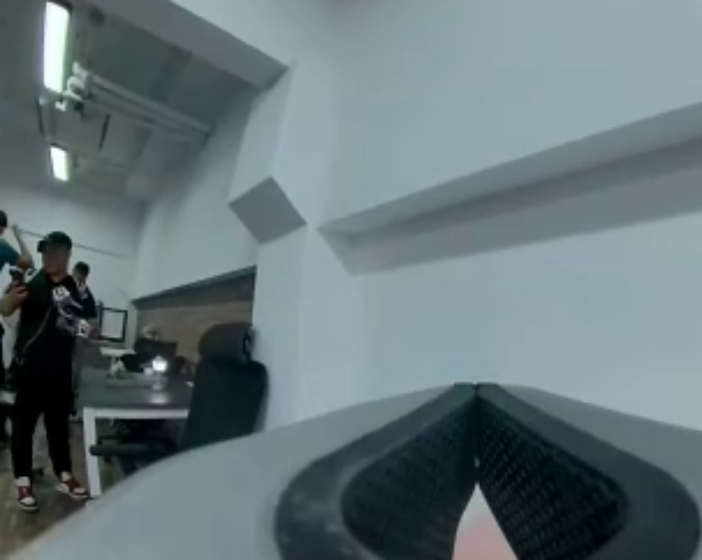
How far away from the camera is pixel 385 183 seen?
0.963 meters

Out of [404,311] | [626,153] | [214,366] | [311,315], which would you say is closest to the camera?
[626,153]

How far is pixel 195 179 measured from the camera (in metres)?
3.169

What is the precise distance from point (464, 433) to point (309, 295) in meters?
1.120

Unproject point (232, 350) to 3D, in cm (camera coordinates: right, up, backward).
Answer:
(-44.5, -26.6, -138.2)

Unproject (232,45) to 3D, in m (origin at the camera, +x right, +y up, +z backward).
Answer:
(-0.515, 0.870, -1.217)

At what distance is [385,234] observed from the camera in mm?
1159

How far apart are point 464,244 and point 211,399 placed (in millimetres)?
1119

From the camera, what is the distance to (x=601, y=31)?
0.482 m

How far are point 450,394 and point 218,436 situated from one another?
4.598 ft

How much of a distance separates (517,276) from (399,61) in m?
0.812

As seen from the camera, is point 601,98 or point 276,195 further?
point 276,195

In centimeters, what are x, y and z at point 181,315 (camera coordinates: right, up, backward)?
(-150.2, -33.9, -322.9)

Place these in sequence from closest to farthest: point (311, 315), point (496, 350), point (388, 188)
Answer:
1. point (496, 350)
2. point (388, 188)
3. point (311, 315)

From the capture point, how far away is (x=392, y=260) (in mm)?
1119

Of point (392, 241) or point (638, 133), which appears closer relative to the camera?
point (638, 133)

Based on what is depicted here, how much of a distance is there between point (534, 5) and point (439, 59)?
1.048 ft

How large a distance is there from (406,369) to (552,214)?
0.601 m

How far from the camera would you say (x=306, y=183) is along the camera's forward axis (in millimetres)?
1231

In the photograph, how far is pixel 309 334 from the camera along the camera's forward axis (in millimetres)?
1185

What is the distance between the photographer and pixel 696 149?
0.433 meters

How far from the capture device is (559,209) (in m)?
0.683

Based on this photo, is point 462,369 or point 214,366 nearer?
point 462,369
